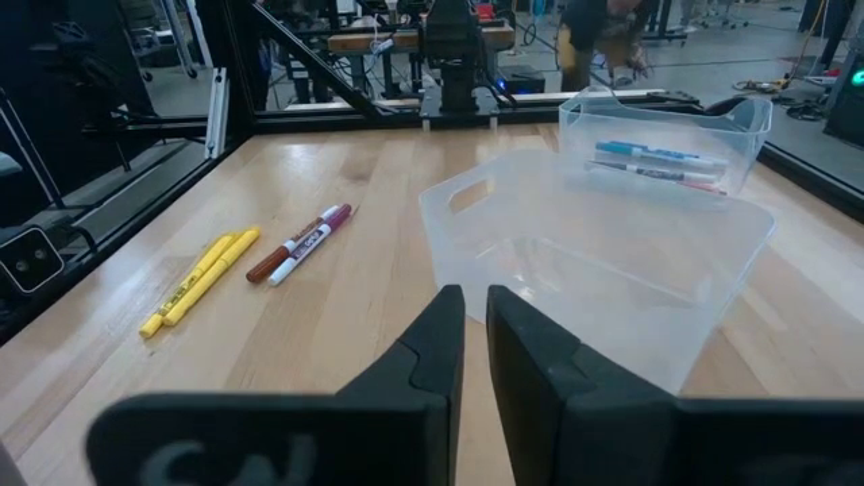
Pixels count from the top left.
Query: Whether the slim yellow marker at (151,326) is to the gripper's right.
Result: No
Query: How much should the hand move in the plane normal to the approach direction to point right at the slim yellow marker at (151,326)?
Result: It's 0.219 m left and 0.115 m down.
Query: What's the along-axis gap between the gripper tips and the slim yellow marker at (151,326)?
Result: 0.182 m in the pointing direction.
